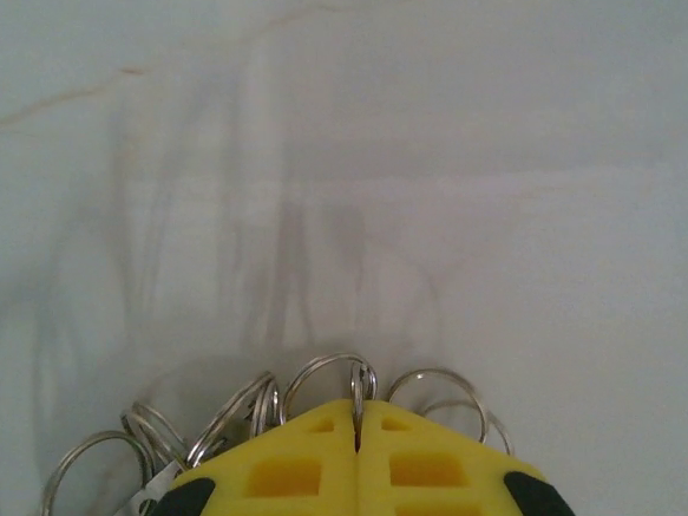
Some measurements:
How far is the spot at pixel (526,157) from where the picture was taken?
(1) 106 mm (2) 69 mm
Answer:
1
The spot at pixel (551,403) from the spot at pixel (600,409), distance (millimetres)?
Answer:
13 mm.
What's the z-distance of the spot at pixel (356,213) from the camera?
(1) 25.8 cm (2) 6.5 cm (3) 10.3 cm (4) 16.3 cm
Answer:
3
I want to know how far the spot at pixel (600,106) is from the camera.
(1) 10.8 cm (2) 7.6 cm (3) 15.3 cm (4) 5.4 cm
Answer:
1
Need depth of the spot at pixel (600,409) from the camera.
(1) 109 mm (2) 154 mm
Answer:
1
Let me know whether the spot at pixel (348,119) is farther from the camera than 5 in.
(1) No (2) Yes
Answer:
1
